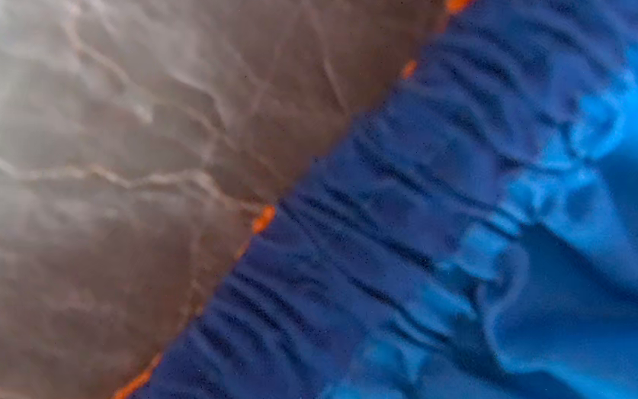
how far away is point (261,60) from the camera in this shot 0.061 m from the camera.
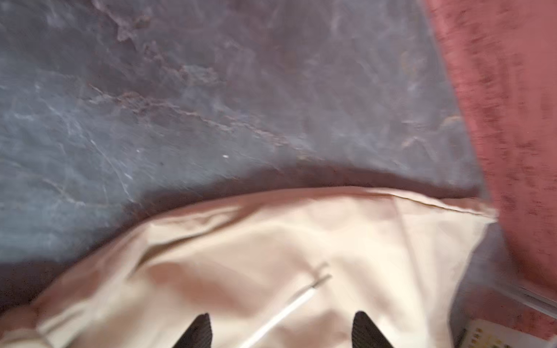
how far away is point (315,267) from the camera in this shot 0.212 m from the camera.
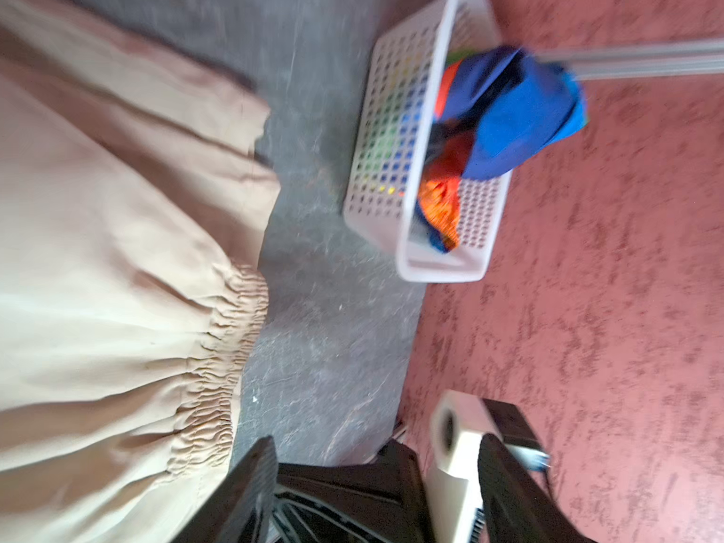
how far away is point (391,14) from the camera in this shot 0.360 m from the camera.
